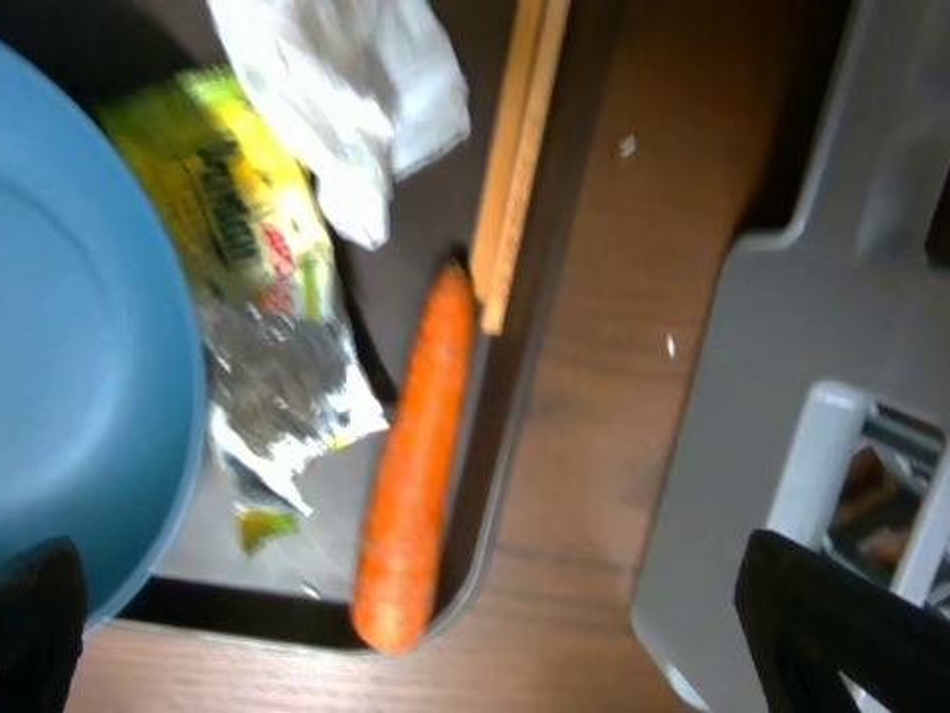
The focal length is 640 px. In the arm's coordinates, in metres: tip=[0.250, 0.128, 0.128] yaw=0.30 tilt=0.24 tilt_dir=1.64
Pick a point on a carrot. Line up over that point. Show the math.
Carrot: pixel (416, 466)
Going straight down, the gripper lands at: (392, 378)
Offset right in the image ≈ 0.007 m
Offset up in the image ≈ -0.025 m
Image right, in the arm's axes = (cos(yaw), sin(yaw)) = (cos(0.30), sin(0.30)) = (0.955, 0.296)
Image up, in the arm's axes = (-sin(yaw), cos(yaw)) = (-0.296, 0.955)
Move = offset right × image right + offset up × image up = 0.007 × (0.955, 0.296) + (-0.025) × (-0.296, 0.955) = (0.014, -0.022) m
Target = tip + move = (0.250, 0.128) + (0.014, -0.022) = (0.264, 0.106) m
Distance to move = √(0.014² + (-0.022)²) = 0.026 m
Already lined up (within 0.02 m)? 0.026 ≥ 0.02, so no
